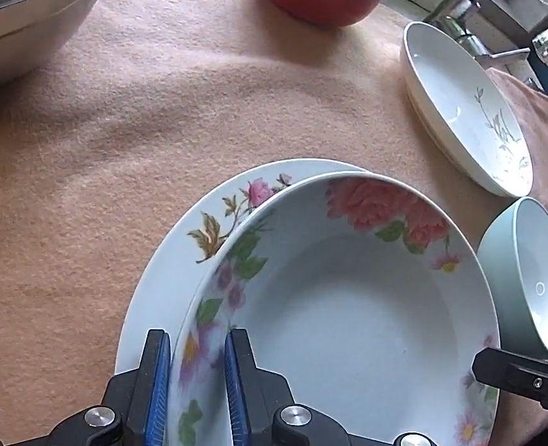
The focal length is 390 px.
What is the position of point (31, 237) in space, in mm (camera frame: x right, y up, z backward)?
(-94, -5, -132)

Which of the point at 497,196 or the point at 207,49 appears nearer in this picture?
the point at 207,49

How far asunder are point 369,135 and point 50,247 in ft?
0.66

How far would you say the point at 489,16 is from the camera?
0.54 m

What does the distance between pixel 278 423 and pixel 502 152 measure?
0.36 metres

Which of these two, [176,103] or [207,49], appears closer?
[176,103]

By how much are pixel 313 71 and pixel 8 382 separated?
0.24m

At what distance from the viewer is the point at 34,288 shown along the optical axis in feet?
0.41

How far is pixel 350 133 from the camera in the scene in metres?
0.24

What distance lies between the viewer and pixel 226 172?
0.616 feet

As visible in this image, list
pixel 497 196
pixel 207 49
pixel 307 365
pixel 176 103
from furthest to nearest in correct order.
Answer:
pixel 497 196, pixel 207 49, pixel 176 103, pixel 307 365

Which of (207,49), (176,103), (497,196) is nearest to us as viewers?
(176,103)

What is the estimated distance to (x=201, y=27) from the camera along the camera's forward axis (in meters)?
0.22

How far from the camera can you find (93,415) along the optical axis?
70 mm

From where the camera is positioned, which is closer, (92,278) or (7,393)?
(7,393)

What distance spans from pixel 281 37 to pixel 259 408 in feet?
0.77

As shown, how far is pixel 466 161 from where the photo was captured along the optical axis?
10.21 inches

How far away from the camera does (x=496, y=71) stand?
1.460 ft

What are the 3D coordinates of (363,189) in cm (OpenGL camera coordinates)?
(3.8, 1.4, -16.3)

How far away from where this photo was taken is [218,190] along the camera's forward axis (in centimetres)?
15.0

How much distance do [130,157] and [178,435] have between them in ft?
0.39

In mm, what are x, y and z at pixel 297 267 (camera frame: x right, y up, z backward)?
(10, -18, -162)

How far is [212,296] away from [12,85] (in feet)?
0.45
